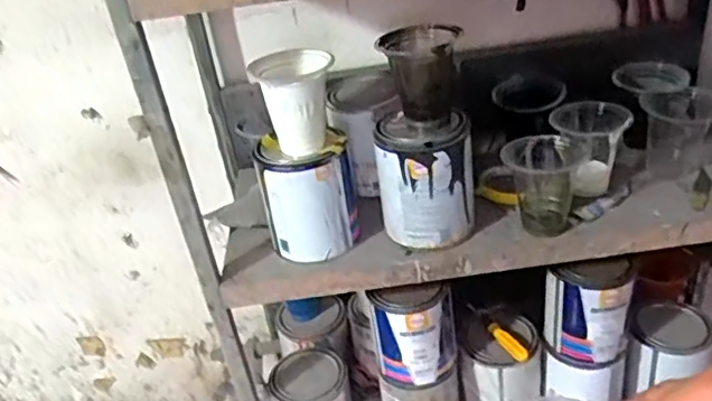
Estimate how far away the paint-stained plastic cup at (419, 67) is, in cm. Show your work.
Edge pixels: (419, 24), (419, 121)
Actual size: about 10.4 cm
Size in pixels = 121 - 24 = 97 px
Focal length: about 660 px
Distance from the camera = focal length * actual size / size in pixels = 660 * 10.4 / 97 = 70.8 cm
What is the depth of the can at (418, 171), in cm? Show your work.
Edge pixels: (424, 122), (424, 249)
Actual size: about 14.5 cm
Size in pixels = 249 - 122 = 127 px
Distance from the camera = focal length * actual size / size in pixels = 660 * 14.5 / 127 = 75.4 cm
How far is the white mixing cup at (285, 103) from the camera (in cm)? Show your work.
Edge pixels: (295, 48), (295, 158)
Actual size: about 12.0 cm
Size in pixels = 158 - 48 = 110 px
Distance from the camera = focal length * actual size / size in pixels = 660 * 12.0 / 110 = 72.0 cm
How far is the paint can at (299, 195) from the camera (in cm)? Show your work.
Edge pixels: (272, 133), (295, 262)
Actual size: about 15.2 cm
Size in pixels = sqrt((295 - 272)^2 + (262 - 133)^2) = 131 px
Distance from the camera = focal length * actual size / size in pixels = 660 * 15.2 / 131 = 76.6 cm
